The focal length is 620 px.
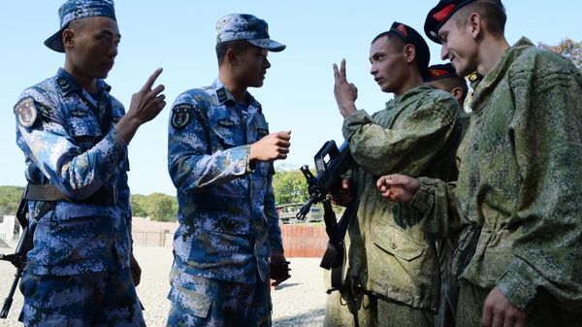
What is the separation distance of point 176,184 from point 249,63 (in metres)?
0.86

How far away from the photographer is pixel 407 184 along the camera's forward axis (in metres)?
3.04

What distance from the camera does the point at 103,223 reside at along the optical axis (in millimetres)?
3254

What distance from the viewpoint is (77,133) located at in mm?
3281

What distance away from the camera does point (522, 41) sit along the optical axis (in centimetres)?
250

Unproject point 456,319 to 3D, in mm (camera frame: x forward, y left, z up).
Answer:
(2592, -694, -655)

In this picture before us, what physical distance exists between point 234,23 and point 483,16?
152 cm

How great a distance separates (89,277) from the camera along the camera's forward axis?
125 inches

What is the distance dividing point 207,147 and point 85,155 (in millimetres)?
661

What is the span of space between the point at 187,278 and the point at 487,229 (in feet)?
5.16

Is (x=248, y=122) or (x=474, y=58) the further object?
(x=248, y=122)

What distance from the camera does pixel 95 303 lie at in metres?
3.24

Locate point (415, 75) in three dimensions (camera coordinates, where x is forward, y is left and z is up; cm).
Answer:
(376, -76, 54)

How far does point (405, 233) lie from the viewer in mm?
3234

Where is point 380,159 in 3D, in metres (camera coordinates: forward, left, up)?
(3.27, -0.47, 0.02)

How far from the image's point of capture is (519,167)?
2.22 m

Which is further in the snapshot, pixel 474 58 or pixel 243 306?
pixel 243 306

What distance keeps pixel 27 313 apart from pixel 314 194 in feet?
5.21

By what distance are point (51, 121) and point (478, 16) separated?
213 centimetres

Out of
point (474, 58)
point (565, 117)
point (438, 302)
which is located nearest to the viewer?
point (565, 117)

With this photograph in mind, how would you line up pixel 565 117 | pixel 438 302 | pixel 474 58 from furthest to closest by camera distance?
1. pixel 438 302
2. pixel 474 58
3. pixel 565 117

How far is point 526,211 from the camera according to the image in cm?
216

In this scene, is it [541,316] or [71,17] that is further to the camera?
[71,17]
